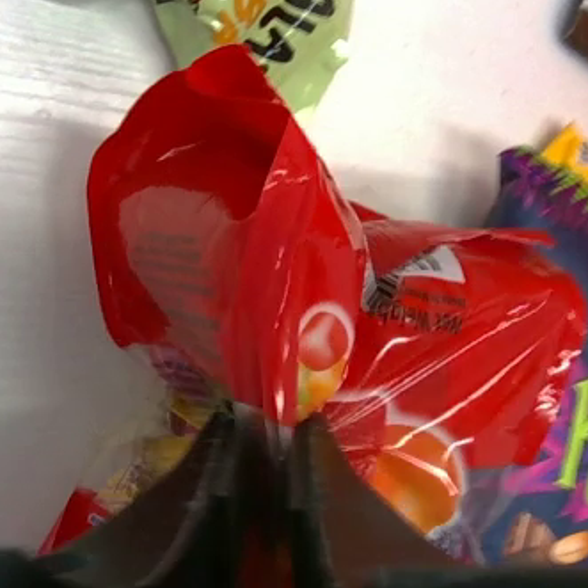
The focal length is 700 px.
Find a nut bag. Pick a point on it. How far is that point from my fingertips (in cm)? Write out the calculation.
Where the fingertips would meet: at (264, 461), depth ≈ 14.8 cm
Nut bag: at (230, 247), depth ≈ 12.2 cm
Forward = object depth - fingertip depth = 12.2 - 14.8 = -2.6 cm
Right of the fingertips ≈ -0.5 cm
Down from the fingertips ≈ -4.2 cm
Total distance = √(forward² + right² + down²) = √((-2.6)² + (-0.5)² + (-4.2)²) = 5.0 cm
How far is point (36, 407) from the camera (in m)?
0.179
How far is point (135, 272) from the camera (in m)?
0.143
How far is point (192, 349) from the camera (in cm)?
13.7
